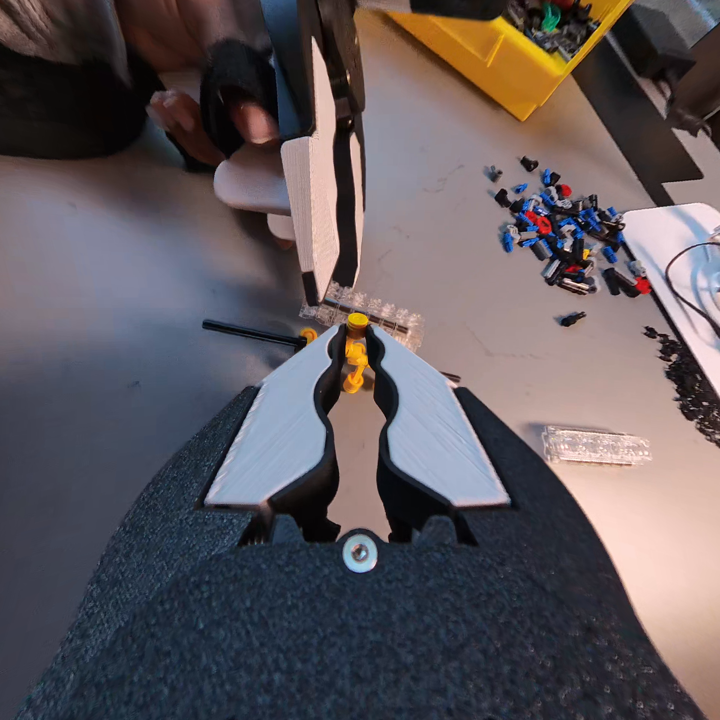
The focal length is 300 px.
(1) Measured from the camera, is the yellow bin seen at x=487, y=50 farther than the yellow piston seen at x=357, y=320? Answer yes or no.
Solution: Yes.
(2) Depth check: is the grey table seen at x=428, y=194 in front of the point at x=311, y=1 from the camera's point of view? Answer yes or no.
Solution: No.
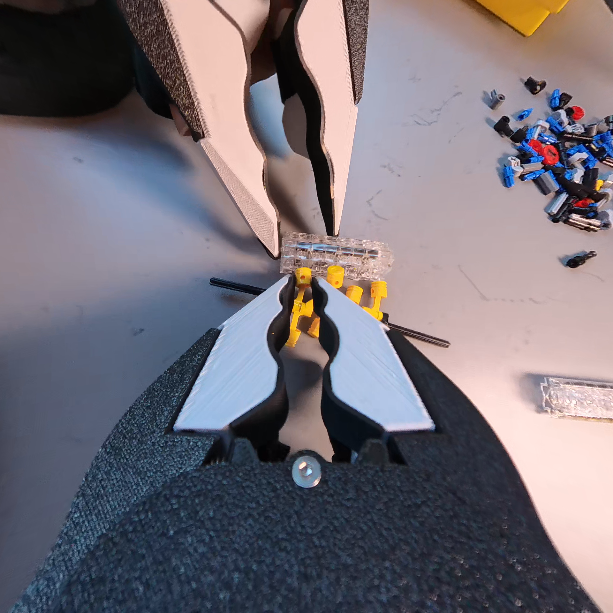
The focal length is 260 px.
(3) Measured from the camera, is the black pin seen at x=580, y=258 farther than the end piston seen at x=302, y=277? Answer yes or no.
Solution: Yes.
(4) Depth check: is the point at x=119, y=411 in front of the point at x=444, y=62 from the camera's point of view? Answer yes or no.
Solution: Yes.
